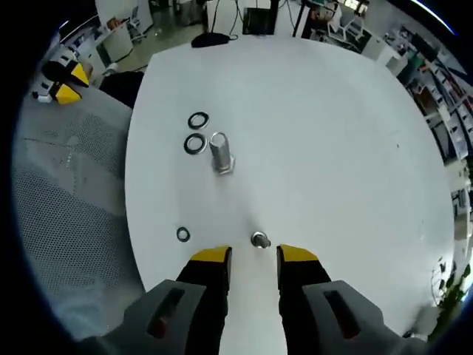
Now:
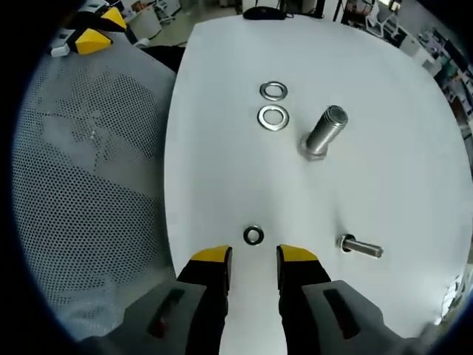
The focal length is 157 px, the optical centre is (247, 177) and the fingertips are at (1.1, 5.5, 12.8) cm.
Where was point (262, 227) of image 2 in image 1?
[188, 227]
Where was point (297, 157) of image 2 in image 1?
[211, 173]
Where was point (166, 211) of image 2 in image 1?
[129, 227]
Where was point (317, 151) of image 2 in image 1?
[223, 167]
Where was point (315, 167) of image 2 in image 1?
[225, 179]
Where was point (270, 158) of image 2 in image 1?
[192, 176]
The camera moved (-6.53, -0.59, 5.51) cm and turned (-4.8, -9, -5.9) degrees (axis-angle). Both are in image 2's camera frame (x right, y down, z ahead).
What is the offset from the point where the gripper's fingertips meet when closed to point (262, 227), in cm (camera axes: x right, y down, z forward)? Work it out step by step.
Same point in image 1: (188, 227)
Lens distortion: too large to triangulate
Depth ≈ 14.4 cm
Right of the camera ≈ 1.4 cm
Down from the camera ≈ 4.8 cm
From the fingertips = (right, down, depth) - fingertips = (1.4, 4.8, 14.4) - (1.1, 5.5, 12.8) = (0.3, -0.7, 1.6) cm
If I closed now, would that point be between the fingertips? no
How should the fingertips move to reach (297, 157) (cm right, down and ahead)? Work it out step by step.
Same point in image 1: (211, 173)
Lens distortion: small
With the camera's turn undone = (211, 173) rotated by (4.8, 9, 5.9) degrees = (237, 158)
Shift in x = 237 - 297 = -60 px
Pixels from centre = 237 - 247 = -10 px
Depth = (focal length × move right - pixels from centre × move ahead) / shift = (157 × (-6.53) - (-10) × 5.51) / (-60) = (-1025.21 - (-55.1)) / (-60) = -970.11 / (-60) = 16.2 cm
Right of the camera ≈ 5.3 cm
Down from the camera ≈ -2.2 cm
From the fingertips = (right, down, depth) - fingertips = (5.3, -2.2, 16.2) - (1.1, 5.5, 12.8) = (4.2, -7.7, 3.4) cm
If I closed now, would that point be between the fingertips? no
